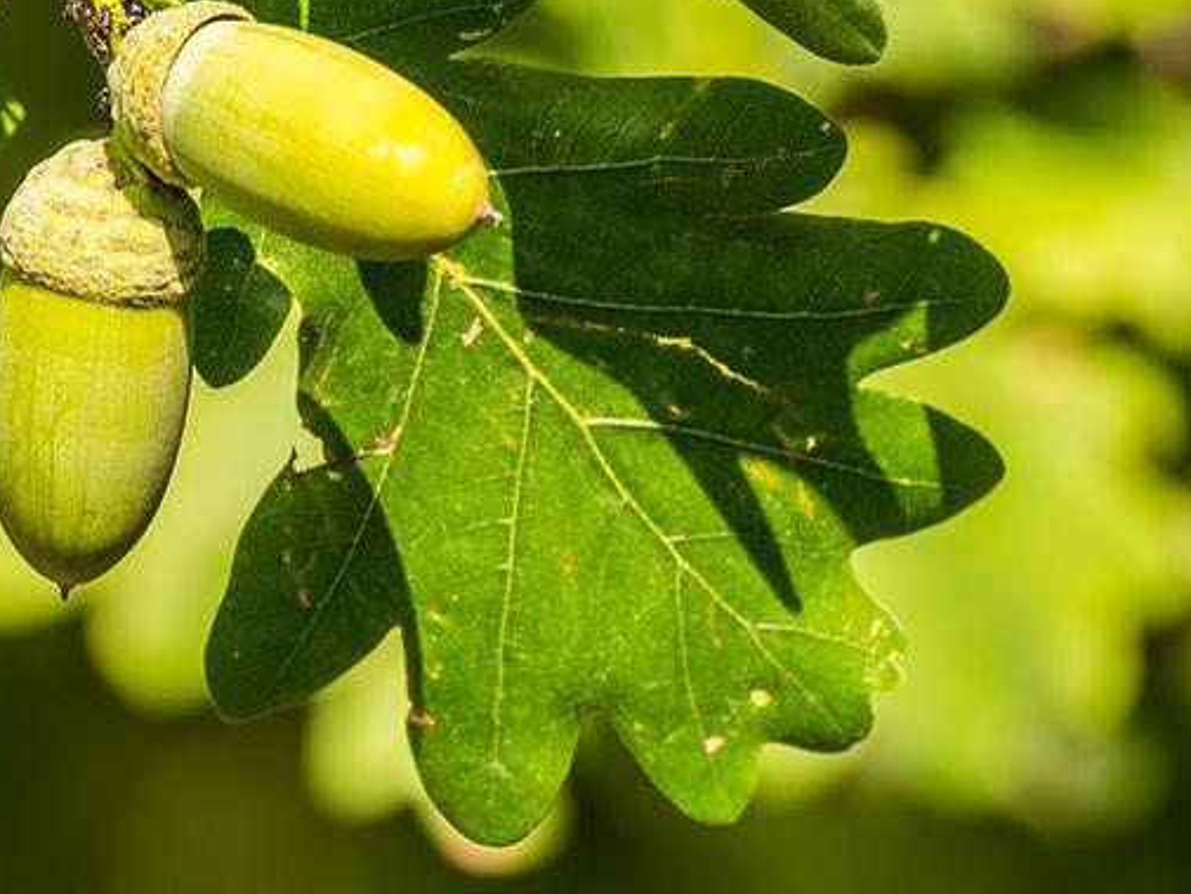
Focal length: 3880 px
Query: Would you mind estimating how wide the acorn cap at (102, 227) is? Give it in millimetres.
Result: Approximately 15 mm
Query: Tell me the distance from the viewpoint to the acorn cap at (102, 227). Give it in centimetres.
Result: Approximately 28.1 cm
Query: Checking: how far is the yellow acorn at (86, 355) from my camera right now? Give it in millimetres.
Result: Approximately 278 mm
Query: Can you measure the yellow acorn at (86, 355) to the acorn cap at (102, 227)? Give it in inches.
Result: Approximately 0.4 in
